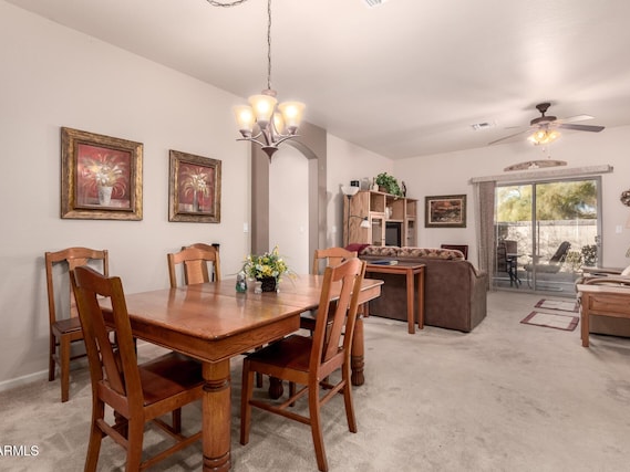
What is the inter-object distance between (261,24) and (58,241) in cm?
234

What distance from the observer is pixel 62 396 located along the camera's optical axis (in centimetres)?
223

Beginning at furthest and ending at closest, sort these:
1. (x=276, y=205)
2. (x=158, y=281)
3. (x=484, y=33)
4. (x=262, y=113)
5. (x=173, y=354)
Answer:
(x=276, y=205), (x=158, y=281), (x=484, y=33), (x=262, y=113), (x=173, y=354)

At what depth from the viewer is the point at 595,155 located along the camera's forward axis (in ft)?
18.1

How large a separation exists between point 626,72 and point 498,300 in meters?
3.44

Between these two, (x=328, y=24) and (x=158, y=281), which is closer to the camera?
(x=328, y=24)

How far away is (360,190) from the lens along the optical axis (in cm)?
578

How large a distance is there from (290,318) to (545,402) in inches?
72.5

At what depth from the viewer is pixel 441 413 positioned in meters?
2.08

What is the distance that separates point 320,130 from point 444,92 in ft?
6.36

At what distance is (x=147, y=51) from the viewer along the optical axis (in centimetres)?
310

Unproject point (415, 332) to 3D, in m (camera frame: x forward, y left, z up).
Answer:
(3.77, -1.11, -1.06)

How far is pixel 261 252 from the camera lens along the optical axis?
429 cm

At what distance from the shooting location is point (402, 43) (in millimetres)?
2952

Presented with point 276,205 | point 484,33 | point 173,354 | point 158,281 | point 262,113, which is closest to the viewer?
point 173,354

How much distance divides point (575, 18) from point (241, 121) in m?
2.62

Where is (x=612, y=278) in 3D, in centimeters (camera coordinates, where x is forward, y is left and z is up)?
(390, -339, -48)

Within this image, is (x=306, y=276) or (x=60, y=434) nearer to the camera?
(x=60, y=434)

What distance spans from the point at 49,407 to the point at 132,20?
2806 mm

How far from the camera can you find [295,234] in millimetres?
5980

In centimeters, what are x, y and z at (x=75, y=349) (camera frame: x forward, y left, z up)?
(277, 193, -92)

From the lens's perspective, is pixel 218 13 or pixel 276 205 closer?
pixel 218 13

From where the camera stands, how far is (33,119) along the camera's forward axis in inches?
100
